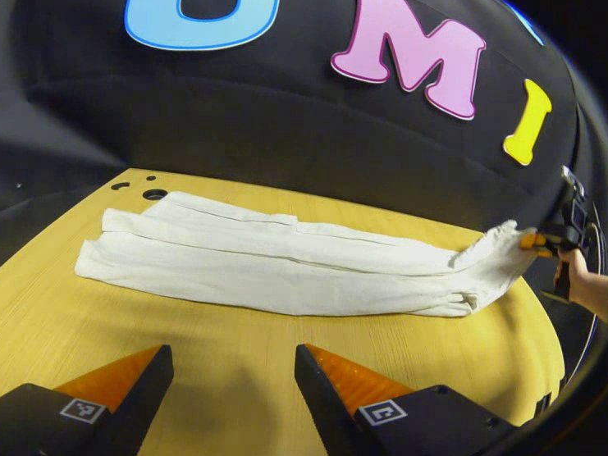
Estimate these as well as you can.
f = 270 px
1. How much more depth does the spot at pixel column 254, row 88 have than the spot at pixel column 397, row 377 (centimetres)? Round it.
18
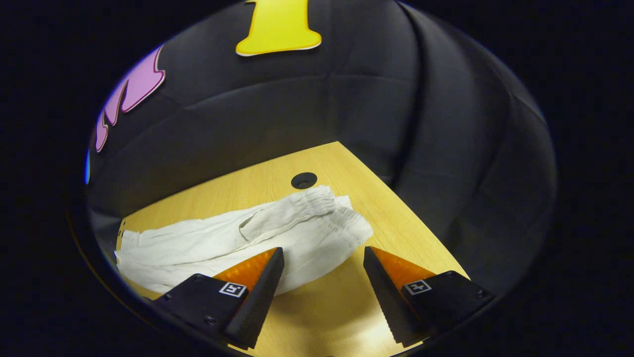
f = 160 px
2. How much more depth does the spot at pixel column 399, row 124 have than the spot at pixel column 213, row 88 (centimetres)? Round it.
20
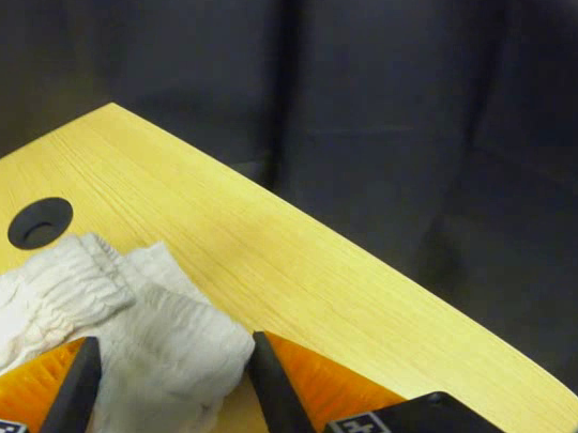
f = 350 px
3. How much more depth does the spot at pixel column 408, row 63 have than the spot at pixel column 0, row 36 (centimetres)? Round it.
21
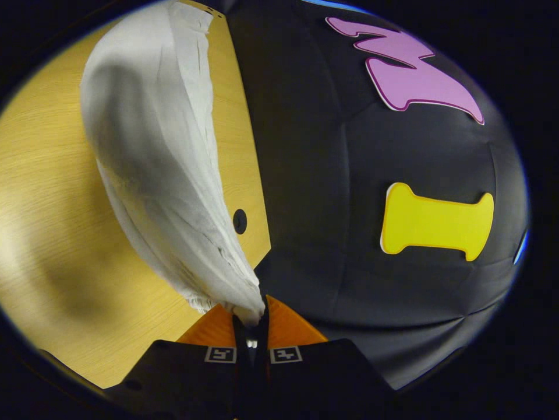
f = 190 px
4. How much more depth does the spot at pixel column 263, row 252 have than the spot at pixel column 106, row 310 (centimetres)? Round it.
41
